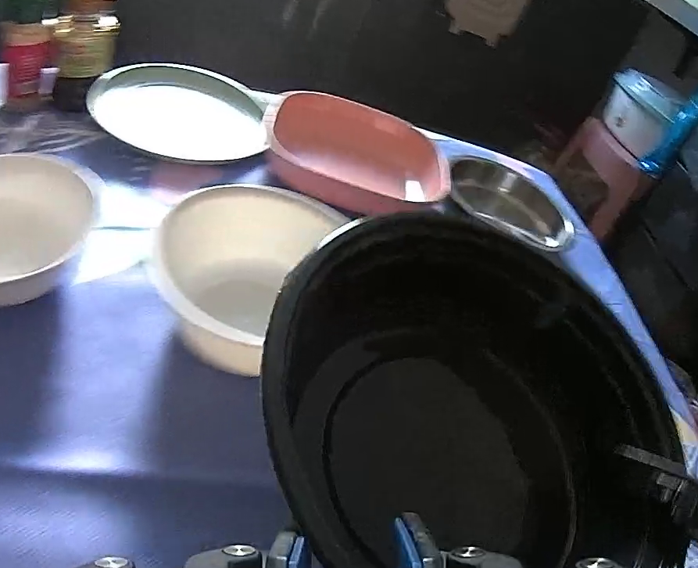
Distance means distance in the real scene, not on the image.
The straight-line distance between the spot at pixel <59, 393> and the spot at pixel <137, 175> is 18.2 centimetres.
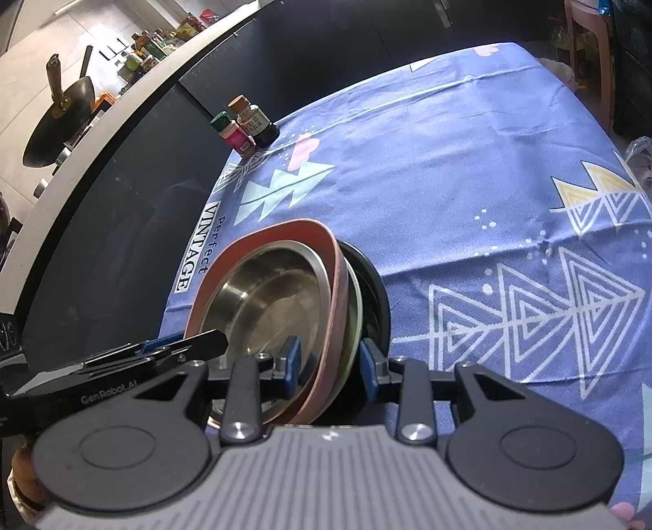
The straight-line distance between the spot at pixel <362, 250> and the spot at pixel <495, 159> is 15.6 centimetres.
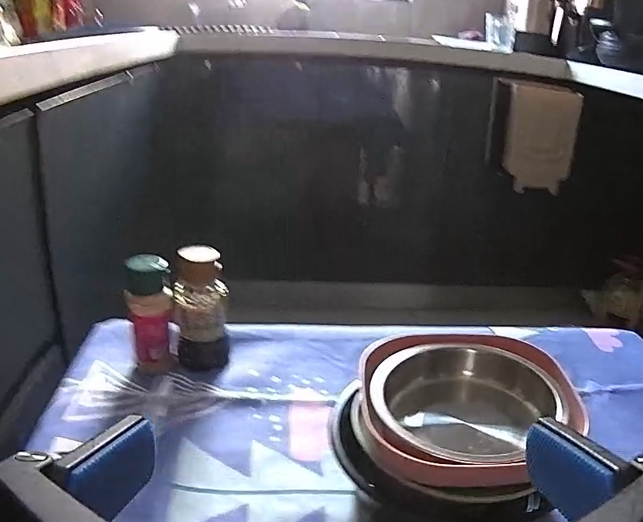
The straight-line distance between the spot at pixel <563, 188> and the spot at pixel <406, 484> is 139.5 centimetres.
